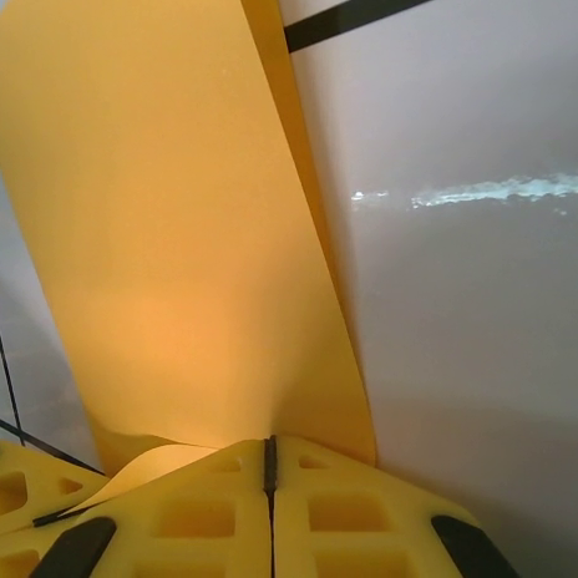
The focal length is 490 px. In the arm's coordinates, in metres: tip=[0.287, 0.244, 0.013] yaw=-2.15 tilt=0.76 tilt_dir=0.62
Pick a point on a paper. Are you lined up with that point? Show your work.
Paper: at (125, 97)
Where the gripper would land if it went straight down: (281, 459)
Error right in the image ≈ -0.035 m
Error up in the image ≈ 0.070 m
Image right, in the arm's axes = (cos(yaw), sin(yaw)) = (cos(-2.15), sin(-2.15)) = (-0.547, -0.837)
Image up, in the arm's axes = (-sin(yaw), cos(yaw)) = (0.837, -0.547)
Move = error right × image right + error up × image up = -0.035 × (-0.547, -0.837) + 0.070 × (0.837, -0.547) = (0.078, -0.009) m
New position = tip + move = (0.287, 0.244) + (0.078, -0.009) = (0.365, 0.235) m
Distance to move = √(0.078² + (-0.009)²) = 0.079 m
Lined up (within 0.02 m)? 0.079 ≥ 0.02, so no
